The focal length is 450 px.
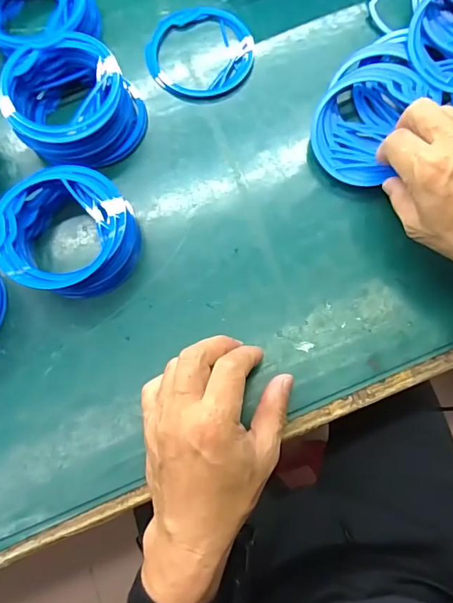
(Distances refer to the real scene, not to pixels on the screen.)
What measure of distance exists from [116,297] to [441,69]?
340 mm

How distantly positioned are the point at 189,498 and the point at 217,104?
1.093ft

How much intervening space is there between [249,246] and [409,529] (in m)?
0.365

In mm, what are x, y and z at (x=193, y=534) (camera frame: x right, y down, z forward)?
(-21, 151, 287)

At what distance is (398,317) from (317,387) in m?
0.087

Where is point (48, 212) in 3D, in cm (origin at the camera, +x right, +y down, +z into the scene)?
(-14.6, -7.3, 38.9)

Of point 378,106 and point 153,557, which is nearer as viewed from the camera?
point 153,557

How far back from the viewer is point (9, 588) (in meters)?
1.009

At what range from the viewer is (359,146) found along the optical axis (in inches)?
15.43

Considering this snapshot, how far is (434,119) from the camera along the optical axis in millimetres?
309

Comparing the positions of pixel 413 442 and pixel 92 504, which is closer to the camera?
pixel 92 504

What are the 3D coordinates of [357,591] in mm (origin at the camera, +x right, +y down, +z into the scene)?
(112, 248, 367)

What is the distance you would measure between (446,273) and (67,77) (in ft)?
1.205

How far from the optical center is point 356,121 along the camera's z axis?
40.3 centimetres

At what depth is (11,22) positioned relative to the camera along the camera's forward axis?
0.460m

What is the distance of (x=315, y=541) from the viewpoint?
1.545 ft

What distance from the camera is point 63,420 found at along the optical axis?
35.0 cm

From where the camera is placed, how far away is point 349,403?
1.131 feet

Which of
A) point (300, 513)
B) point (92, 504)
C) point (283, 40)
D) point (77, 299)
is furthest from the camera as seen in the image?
point (300, 513)

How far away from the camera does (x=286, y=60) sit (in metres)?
0.431

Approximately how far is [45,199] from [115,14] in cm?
21.2

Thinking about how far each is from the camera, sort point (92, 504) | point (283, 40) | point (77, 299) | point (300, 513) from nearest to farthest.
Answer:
point (92, 504) → point (77, 299) → point (283, 40) → point (300, 513)

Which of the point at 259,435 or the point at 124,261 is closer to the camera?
the point at 259,435
